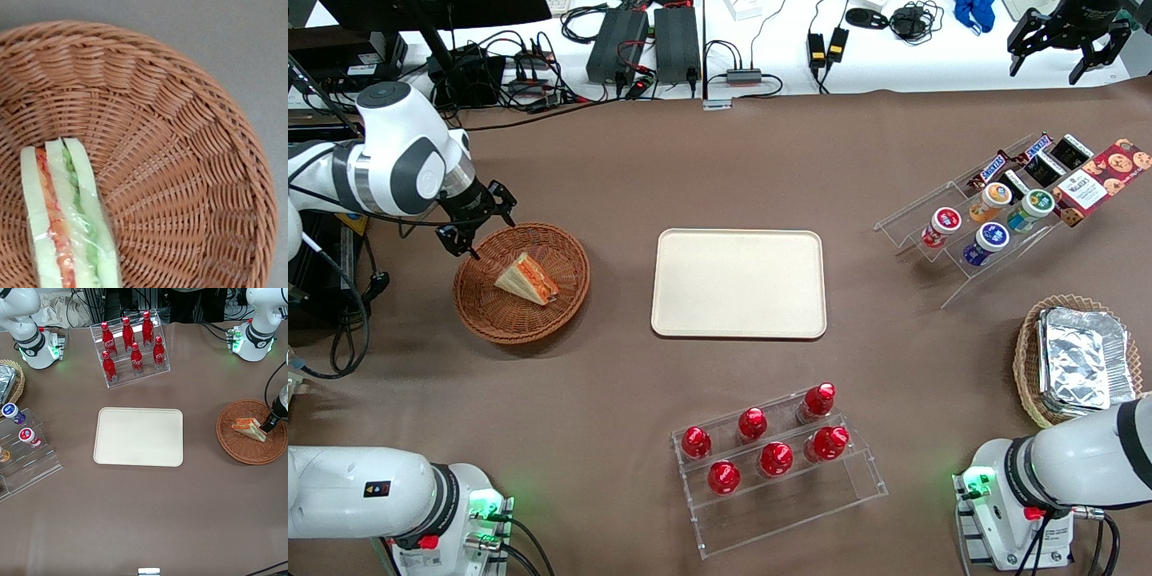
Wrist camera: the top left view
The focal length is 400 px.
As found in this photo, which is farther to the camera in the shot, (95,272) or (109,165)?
(109,165)

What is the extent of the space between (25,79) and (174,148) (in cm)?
12.4

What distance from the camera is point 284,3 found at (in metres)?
0.322

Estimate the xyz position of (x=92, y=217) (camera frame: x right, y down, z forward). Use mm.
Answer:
(-33, 47, 250)

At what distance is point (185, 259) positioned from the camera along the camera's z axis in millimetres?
324

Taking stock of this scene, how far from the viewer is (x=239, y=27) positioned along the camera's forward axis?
32.1cm

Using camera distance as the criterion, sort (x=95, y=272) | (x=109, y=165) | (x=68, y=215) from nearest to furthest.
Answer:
(x=95, y=272)
(x=68, y=215)
(x=109, y=165)

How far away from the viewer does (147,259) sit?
1.048 ft

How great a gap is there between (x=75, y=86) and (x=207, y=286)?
19.0 cm

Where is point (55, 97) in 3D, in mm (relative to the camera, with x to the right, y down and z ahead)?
(-68, -36, 303)

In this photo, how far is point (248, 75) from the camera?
0.326 metres

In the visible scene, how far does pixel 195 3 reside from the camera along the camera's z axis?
0.316 meters

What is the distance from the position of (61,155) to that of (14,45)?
81 millimetres

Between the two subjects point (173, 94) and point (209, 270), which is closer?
point (173, 94)

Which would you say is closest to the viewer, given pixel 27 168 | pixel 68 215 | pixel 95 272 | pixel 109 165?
pixel 95 272

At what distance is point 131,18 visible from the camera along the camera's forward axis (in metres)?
0.314

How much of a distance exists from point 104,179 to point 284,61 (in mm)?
167

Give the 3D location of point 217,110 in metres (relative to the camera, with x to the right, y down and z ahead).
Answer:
(0.048, -0.021, 0.271)

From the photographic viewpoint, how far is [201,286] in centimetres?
32.1

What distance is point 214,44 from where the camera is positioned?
32.1cm

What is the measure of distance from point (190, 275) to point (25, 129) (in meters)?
0.180

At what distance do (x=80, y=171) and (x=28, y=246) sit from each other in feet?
0.280

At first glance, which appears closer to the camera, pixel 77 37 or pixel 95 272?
pixel 95 272
